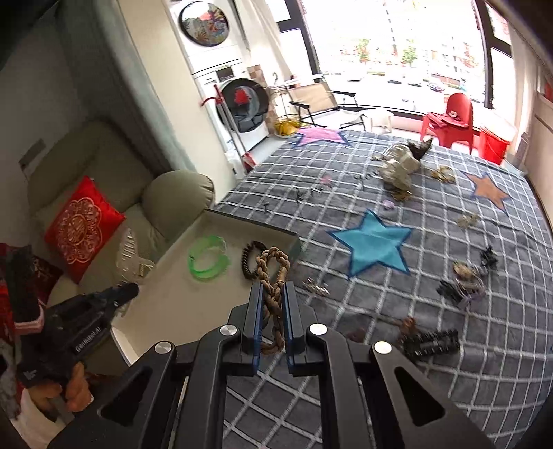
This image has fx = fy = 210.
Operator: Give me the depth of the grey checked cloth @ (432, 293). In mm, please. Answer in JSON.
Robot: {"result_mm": 205}
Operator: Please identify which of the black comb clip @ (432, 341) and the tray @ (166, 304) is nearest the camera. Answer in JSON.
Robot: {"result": "black comb clip"}
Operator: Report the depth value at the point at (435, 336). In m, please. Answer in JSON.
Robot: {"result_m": 0.161}
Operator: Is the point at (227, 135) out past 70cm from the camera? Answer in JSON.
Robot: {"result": true}
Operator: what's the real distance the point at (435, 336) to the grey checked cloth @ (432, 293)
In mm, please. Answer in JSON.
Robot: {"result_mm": 62}
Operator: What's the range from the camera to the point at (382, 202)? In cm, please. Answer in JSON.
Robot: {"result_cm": 32.8}
